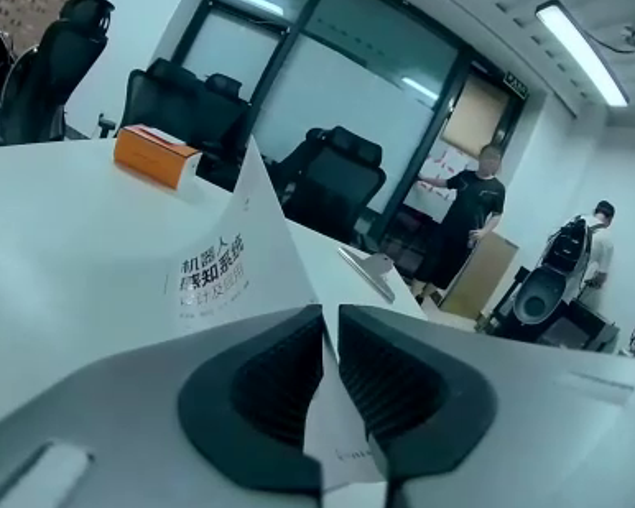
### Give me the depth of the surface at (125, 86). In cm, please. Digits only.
145.7

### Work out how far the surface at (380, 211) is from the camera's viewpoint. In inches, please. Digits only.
96.3

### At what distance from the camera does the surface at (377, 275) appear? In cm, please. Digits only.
50.6

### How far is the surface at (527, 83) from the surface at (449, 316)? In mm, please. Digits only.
2676

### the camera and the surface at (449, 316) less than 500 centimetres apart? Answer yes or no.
yes

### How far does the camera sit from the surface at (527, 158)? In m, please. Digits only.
1.950

